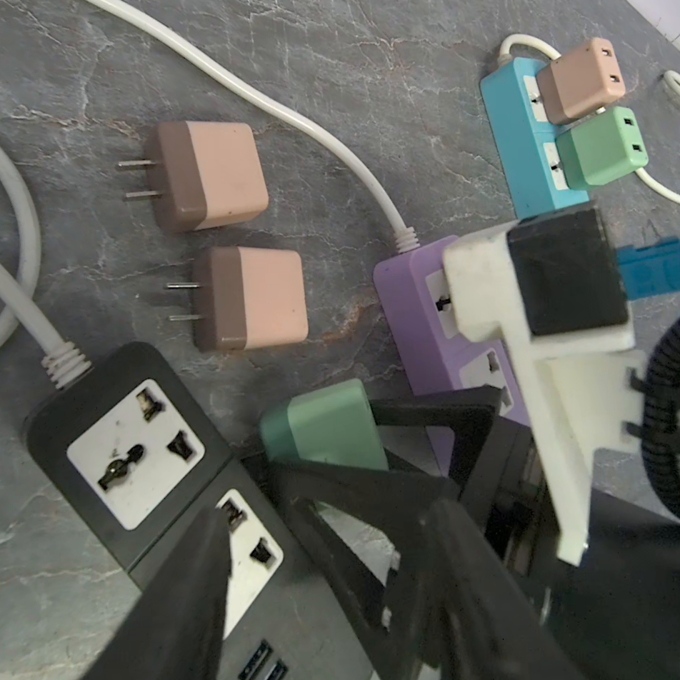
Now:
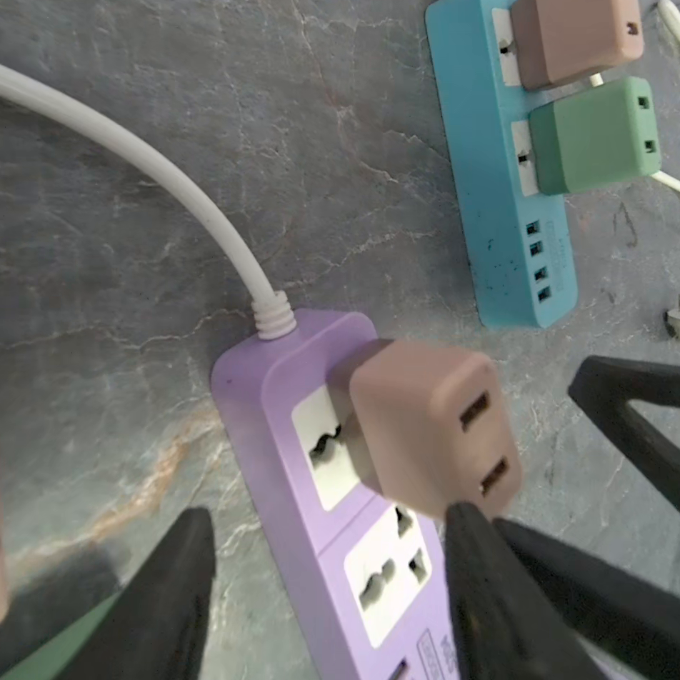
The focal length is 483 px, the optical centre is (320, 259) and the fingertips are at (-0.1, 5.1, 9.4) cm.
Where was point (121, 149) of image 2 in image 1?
[332, 146]
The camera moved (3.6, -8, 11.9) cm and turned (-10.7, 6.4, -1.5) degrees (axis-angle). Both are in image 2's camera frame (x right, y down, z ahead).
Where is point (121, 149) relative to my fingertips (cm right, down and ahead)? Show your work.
In image 1: (332, 146)
Lens distortion: small
With the camera's turn undone = (332, 146) rotated by (10.7, -6.4, 1.5) degrees = (281, 44)
Disparity in x = 281 - 121 = 160 px
Pixels from centre = 281 - 320 = -39 px
Depth = (focal length × move right - pixels from centre × move ahead) / disparity = (483 × 3.6 - (-39) × 11.9) / 160 = (1738.8 - (-464.1)) / 160 = 2202.9 / 160 = 13.8 cm
Right of the camera = (x - centre x) × depth / focal length = (121 - 320) × 13.8 / 483 = -5.7 cm
Down from the camera = (y - centre y) × depth / focal length = (149 - 259) × 13.8 / 483 = -3.1 cm
From the fingertips = (right, down, depth) - fingertips = (-5.7, -3.1, 13.8) - (-0.1, 5.1, 9.4) = (-5.6, -8.2, 4.4) cm
Would closing now pinch that exact spot? no
